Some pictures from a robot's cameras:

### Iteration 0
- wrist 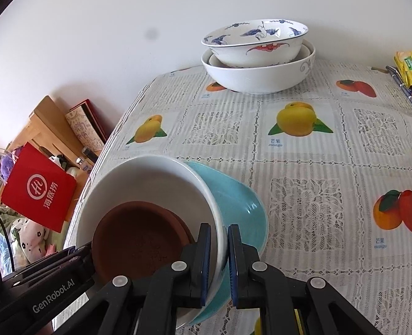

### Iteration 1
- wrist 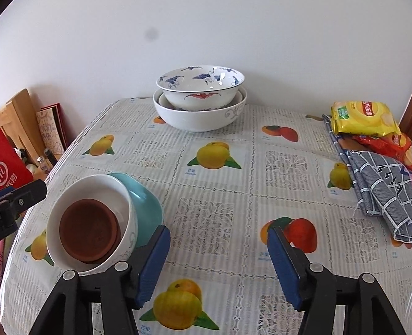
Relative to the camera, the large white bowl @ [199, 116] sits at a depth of 319 mm.
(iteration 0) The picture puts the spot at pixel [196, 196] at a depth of 128 mm.
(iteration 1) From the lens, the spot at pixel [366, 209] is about 221 mm away.
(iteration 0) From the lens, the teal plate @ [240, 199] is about 142 mm away.
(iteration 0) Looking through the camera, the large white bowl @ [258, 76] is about 230 mm away.
